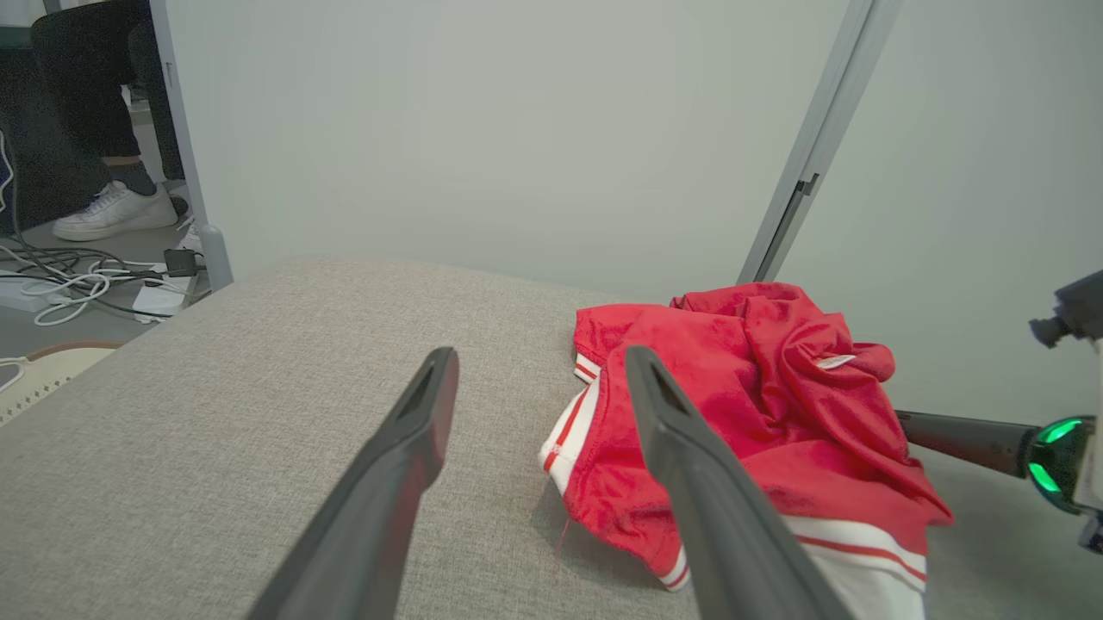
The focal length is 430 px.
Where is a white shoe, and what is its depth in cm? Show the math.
Position in the image: (115, 210)
Edges: (107, 184), (117, 234)
Size in the image = √((117 - 107)² + (234 - 184)²) = 51 px
True size ≈ 14.1 cm
Distance from the camera = focal length · true size / size in the image = 430 · 14.1 / 51 = 118.9 cm
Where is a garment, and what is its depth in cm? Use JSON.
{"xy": [758, 404], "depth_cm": 28.0}
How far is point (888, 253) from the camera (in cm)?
69.4
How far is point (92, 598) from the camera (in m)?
0.151
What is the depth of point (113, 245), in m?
1.135
